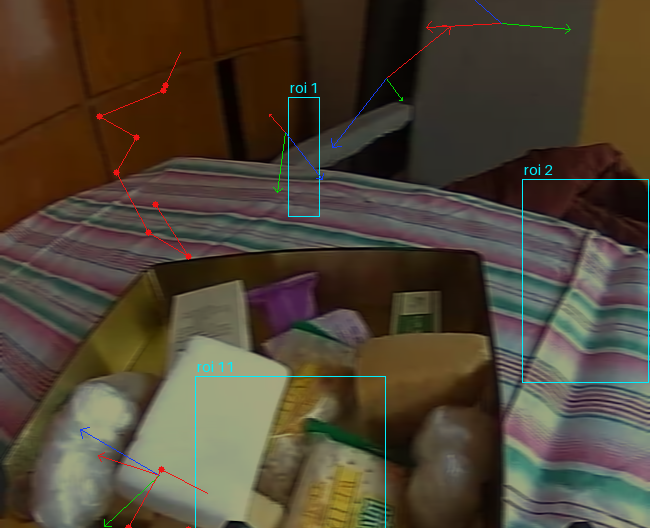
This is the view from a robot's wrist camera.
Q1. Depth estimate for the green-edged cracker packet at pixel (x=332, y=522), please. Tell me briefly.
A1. It's about 186 mm away.

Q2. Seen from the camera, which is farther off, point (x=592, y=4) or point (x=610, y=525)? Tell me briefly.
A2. Looks like point (x=592, y=4).

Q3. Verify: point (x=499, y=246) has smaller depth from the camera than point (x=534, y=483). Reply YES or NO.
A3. NO

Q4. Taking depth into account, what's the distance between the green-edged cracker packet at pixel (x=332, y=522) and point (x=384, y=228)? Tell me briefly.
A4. 352 mm

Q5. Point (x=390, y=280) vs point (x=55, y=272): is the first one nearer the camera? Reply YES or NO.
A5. YES

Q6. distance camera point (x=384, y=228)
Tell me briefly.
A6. Maybe 500 mm.

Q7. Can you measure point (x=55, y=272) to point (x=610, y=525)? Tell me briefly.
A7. My estimate is 654 mm.

